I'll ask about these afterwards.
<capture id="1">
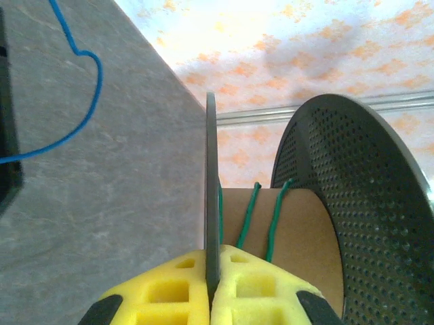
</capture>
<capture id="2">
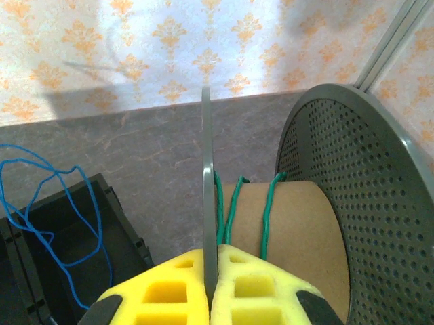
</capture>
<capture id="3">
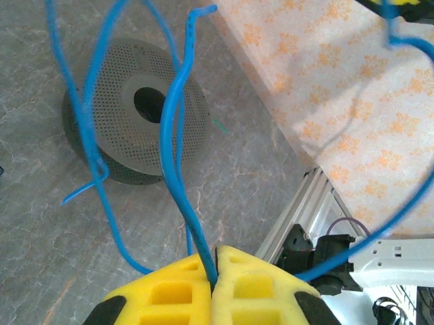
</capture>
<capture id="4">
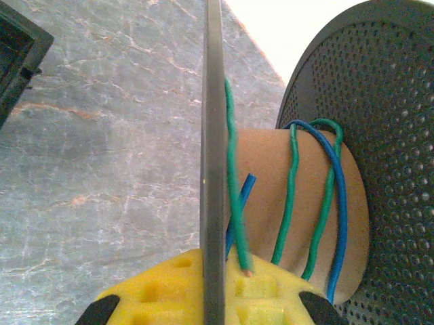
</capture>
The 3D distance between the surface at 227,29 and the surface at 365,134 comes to 366 mm.
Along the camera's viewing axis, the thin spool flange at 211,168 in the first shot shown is 80 mm out.
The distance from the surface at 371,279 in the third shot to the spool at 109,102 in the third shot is 427 mm.
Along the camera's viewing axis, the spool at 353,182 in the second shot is 114 mm out.
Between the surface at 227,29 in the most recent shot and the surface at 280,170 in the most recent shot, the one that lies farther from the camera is the surface at 227,29 in the most recent shot.
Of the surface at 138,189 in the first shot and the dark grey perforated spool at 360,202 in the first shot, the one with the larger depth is the surface at 138,189 in the first shot.
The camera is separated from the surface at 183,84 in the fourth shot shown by 378 mm.
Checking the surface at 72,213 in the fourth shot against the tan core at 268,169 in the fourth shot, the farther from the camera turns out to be the surface at 72,213 in the fourth shot.
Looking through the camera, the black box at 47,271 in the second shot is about 326 mm away.
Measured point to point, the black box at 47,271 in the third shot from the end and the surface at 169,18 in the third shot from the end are 414 mm apart.
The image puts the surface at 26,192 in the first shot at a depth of 293 mm.
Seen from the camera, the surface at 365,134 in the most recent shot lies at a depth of 108 mm.
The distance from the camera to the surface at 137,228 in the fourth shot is 370 mm.
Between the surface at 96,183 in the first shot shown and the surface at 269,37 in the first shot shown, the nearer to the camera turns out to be the surface at 96,183 in the first shot shown.
